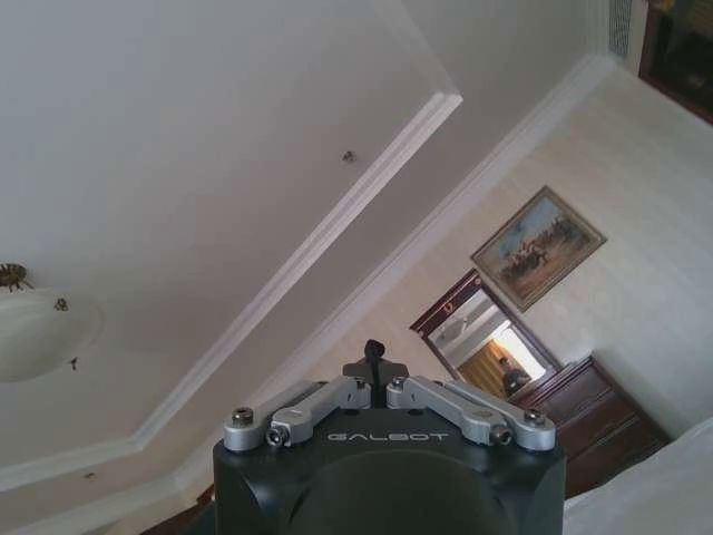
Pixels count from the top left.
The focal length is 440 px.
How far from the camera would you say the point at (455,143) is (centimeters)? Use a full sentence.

The camera is separated from the point at (455,143) by 309.9 centimeters.

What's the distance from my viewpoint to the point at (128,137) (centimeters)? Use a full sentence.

In camera coordinates, the point at (128,137) has a depth of 179.9 centimeters.

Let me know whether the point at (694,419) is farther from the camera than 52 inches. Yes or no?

Yes

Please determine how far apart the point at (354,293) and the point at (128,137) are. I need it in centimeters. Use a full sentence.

Taking depth into account, the point at (354,293) and the point at (128,137) are 249.2 centimeters apart.

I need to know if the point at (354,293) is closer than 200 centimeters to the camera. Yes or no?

No

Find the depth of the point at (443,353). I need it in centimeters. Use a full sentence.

The depth of the point at (443,353) is 358.4 centimeters.

